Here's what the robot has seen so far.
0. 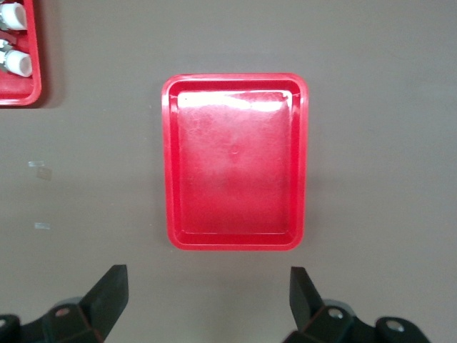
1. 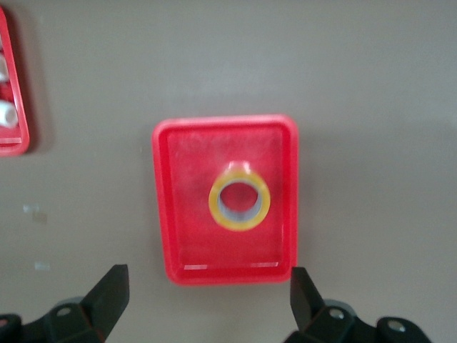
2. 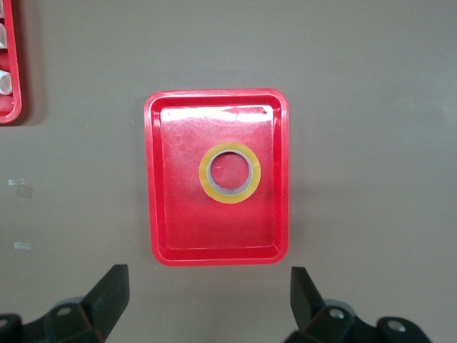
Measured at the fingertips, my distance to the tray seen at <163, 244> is four hundred eight millimetres.
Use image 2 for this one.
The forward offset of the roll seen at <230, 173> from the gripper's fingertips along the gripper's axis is three hundred eighty-five millimetres.
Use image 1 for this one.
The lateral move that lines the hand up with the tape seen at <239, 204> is thirty-three millimetres right.
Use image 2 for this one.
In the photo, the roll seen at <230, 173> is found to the right of the gripper.
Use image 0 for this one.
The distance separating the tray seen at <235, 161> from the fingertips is three hundred eighty-seven millimetres.
